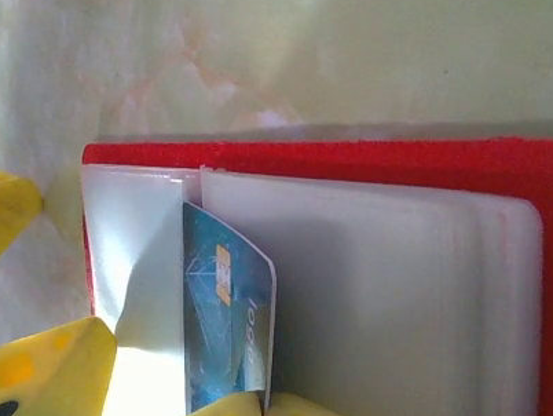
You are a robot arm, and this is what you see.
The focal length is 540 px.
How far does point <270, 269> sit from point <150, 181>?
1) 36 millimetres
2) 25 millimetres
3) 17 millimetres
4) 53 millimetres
4)
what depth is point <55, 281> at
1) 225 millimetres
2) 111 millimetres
1)
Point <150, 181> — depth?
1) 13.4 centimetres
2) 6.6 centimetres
1)
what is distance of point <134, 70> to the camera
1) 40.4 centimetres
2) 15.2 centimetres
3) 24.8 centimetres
2)
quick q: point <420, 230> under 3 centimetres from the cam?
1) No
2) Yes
1)
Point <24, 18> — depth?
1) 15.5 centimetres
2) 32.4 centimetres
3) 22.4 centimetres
3)
